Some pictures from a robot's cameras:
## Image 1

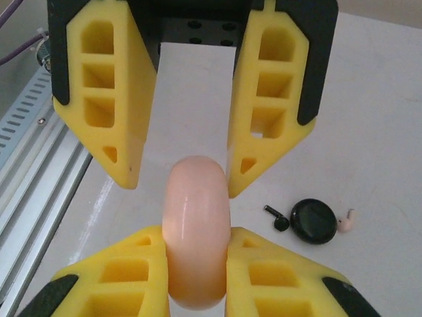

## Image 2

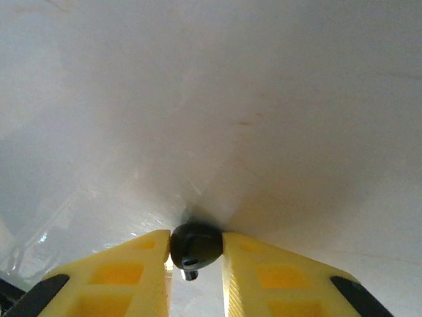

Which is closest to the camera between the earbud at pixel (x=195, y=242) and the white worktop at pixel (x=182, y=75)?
the white worktop
